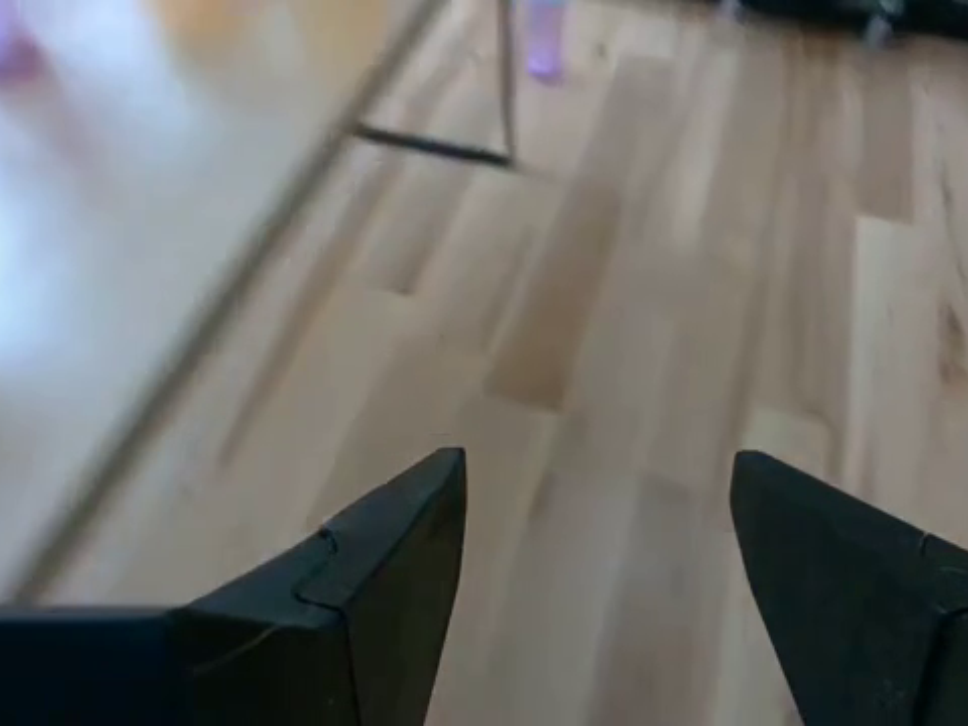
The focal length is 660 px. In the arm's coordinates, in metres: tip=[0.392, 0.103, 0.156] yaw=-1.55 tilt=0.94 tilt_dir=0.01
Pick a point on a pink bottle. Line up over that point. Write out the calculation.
Pink bottle: pixel (5, 43)
Spot straight below the gripper: (580, 665)
Error right in the picture ~ -0.178 m
Error up in the picture ~ 0.151 m
Picture right, in the arm's axes = (cos(yaw), sin(yaw)) = (cos(-1.55), sin(-1.55)) = (0.021, -1.000)
Picture up, in the arm's axes = (-sin(yaw), cos(yaw)) = (1.000, 0.021)
Move = error right * picture right + error up * picture up = -0.178 * (0.021, -1.000) + 0.151 * (1.000, 0.021) = (0.147, 0.181) m
Goal = tip + move = (0.392, 0.103) + (0.147, 0.181) = (0.539, 0.284) m
Length of the move = sqrt(0.147**2 + 0.181**2) = 0.233 m
Lined up before the move (within 0.02 m)? 0.233 >= 0.02, so no
